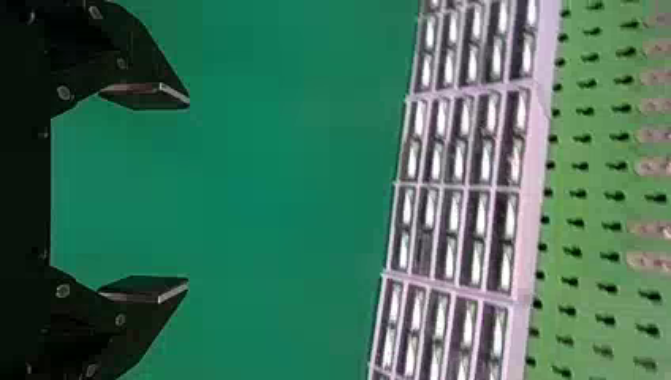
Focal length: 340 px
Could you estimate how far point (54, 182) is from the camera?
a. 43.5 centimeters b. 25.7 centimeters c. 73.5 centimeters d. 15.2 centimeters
b.
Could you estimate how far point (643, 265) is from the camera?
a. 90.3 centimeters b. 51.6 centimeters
b.
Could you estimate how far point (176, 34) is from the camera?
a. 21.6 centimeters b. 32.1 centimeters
b.
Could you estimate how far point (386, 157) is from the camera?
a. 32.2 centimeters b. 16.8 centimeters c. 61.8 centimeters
c.
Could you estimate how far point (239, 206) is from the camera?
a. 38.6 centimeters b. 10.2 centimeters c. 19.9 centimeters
a.
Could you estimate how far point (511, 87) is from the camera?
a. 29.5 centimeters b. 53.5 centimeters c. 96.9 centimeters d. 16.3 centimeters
b.
